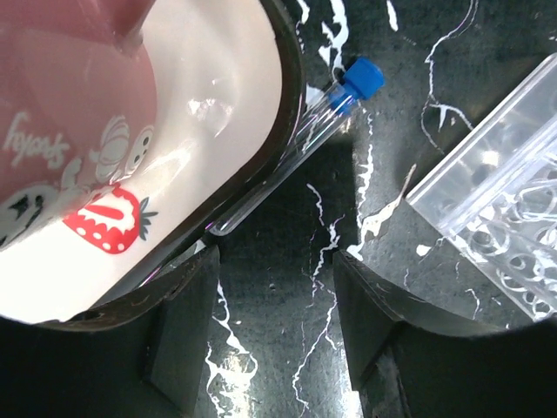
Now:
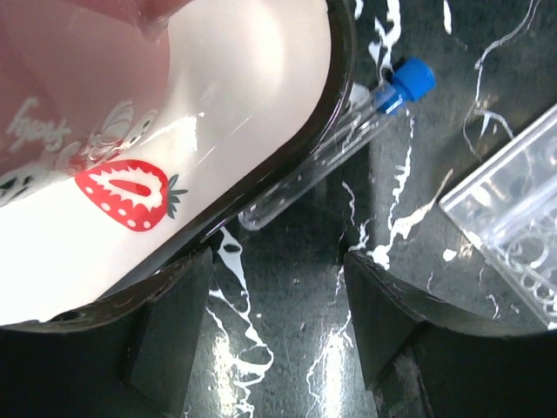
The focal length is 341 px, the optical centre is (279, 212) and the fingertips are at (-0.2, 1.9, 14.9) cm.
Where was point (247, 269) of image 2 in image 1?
[222, 276]
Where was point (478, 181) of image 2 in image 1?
[441, 173]
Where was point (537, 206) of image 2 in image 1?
[497, 195]
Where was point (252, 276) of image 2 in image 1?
[228, 283]
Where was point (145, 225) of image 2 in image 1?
[119, 248]
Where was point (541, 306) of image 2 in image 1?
[520, 295]
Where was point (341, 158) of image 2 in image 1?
[302, 158]
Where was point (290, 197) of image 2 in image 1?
[257, 202]
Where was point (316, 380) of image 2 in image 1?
[302, 386]
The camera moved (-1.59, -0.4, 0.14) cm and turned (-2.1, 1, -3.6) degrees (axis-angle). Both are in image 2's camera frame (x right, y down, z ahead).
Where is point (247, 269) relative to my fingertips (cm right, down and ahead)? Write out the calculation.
In image 1: (222, 276)
Lens distortion: small
With the camera's turn undone = (222, 276) rotated by (2.1, -1, 3.6) degrees = (213, 259)
Shift in x = 213 - 247 = -34 px
Pixels from centre = 213 - 279 = -66 px
Depth = (focal length * move right - pixels from centre * move ahead) / shift = (341 * (-1.59) - (-66) * 0.14) / (-34) = (-542.19 - (-9.24)) / (-34) = -532.95 / (-34) = 15.7 cm
Right of the camera = (x - centre x) * depth / focal length = (247 - 279) * 15.7 / 341 = -1.5 cm
Down from the camera = (y - centre y) * depth / focal length = (269 - 212) * 15.7 / 341 = 2.6 cm
From the fingertips = (right, down, depth) - fingertips = (-1.5, 2.6, 15.7) - (-0.2, 1.9, 14.9) = (-1.3, 0.7, 0.8) cm
Would closing now pinch that exact spot? maybe
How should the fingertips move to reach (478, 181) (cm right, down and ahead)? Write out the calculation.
In image 1: (441, 173)
Lens distortion: small
With the camera's turn undone = (441, 173) rotated by (2.1, -1, 3.6) degrees = (437, 171)
Shift in x = 437 - 478 = -41 px
Pixels from centre = 437 - 279 = 158 px
Depth = (focal length * move right - pixels from centre * move ahead) / shift = (341 * (-1.59) - 158 * 0.14) / (-41) = (-542.19 - 22.12) / (-41) = -564.31 / (-41) = 13.8 cm
Right of the camera = (x - centre x) * depth / focal length = (478 - 279) * 13.8 / 341 = 8.1 cm
Down from the camera = (y - centre y) * depth / focal length = (181 - 212) * 13.8 / 341 = -1.3 cm
From the fingertips = (right, down, depth) - fingertips = (8.1, -1.3, 13.8) - (-0.2, 1.9, 14.9) = (8.3, -3.2, -1.1) cm
Would closing now pinch that exact spot? no
